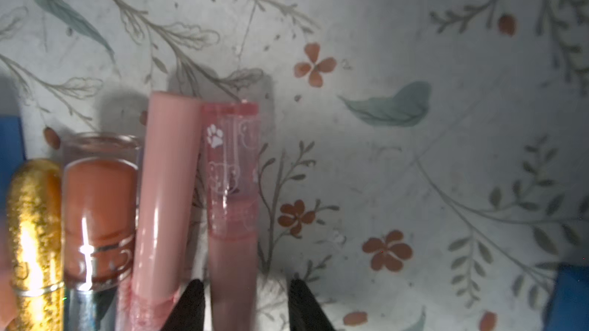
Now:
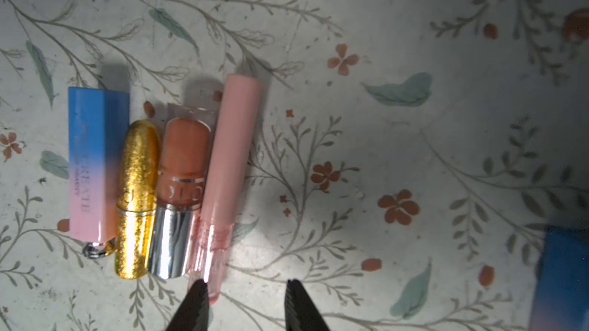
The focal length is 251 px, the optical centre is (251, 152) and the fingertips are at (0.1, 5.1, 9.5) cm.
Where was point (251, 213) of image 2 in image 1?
[204, 266]
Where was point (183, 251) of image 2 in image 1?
out of view
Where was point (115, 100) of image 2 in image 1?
out of view
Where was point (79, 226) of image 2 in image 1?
out of view
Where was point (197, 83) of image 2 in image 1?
[115, 101]
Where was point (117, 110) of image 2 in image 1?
[1, 143]
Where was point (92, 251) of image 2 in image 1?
out of view
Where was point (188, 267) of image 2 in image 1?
out of view
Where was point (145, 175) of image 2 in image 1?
[44, 240]
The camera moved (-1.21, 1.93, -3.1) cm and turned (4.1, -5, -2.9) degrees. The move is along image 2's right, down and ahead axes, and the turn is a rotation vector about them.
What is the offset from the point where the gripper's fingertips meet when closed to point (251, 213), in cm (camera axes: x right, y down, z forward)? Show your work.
Same point in image 1: (204, 266)
Lens distortion: small
Corrected for the turn = (204, 266) rotated by (-4.1, 5, 2.9) degrees = (219, 285)
Shift in y = 285 − 213 = 72 px
Pixels from centre = 285 − 152 = 133 px
Depth = (focal length × move down − pixels from centre × move ahead) / shift = (251 × 1.93 − 133 × (-3.1)) / 72 = (484.43 − (-412.3)) / 72 = 896.73 / 72 = 12.5 cm
Right of the camera ≈ 0.0 cm
Down from the camera ≈ 2.8 cm
From the fingertips = (right, down, depth) − fingertips = (0.0, 2.8, 12.5) − (0.1, 5.1, 9.5) = (-0.1, -2.3, 3.0) cm
If I closed now, would that point be between the fingertips? no
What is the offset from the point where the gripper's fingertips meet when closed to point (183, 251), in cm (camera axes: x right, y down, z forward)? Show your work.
Same point in image 1: out of view, so can't triangulate
Depth ≈ 11.6 cm
Right of the camera ≈ -3.1 cm
Down from the camera ≈ 4.3 cm
From the fingertips = (right, down, depth) − fingertips = (-3.1, 4.3, 11.6) − (0.1, 5.1, 9.5) = (-3.2, -0.8, 2.1) cm
If I closed now, would that point be between the fingertips? no
